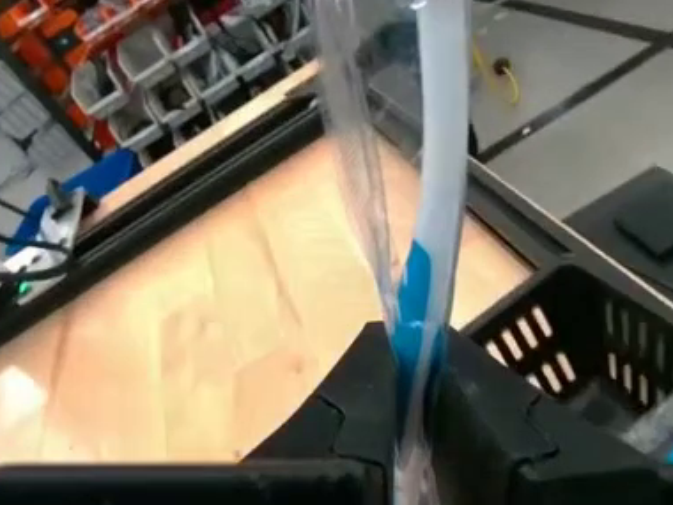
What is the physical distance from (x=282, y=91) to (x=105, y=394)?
1.205 ft

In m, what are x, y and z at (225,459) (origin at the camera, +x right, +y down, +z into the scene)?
(-0.054, 0.101, 0.282)

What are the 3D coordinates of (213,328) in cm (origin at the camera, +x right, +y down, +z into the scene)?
(-7.8, 4.8, 36.6)

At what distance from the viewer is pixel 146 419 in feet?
1.101

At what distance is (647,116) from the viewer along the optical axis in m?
1.582

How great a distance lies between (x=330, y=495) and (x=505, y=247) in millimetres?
271

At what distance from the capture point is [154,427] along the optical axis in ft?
1.065

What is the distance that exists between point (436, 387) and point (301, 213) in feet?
1.097

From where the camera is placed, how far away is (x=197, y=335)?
1.214ft

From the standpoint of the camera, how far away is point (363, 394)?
75 millimetres

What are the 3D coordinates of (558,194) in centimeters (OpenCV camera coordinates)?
(59.7, -15.7, 152.9)

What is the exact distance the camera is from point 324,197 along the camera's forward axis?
0.417m

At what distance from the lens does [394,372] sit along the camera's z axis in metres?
0.083

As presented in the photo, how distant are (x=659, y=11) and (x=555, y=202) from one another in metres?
0.966

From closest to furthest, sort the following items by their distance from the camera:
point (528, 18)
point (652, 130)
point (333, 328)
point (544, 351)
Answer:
1. point (544, 351)
2. point (333, 328)
3. point (652, 130)
4. point (528, 18)

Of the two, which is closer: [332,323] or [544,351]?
[544,351]

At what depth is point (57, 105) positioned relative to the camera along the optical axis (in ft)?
7.306

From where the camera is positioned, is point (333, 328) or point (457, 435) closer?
point (457, 435)

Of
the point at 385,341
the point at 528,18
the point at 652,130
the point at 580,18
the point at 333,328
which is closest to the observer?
the point at 385,341

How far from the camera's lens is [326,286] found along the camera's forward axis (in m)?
0.342

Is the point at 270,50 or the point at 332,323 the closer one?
the point at 332,323

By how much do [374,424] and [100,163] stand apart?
2361 millimetres

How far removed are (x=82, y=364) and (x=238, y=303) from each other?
0.134m
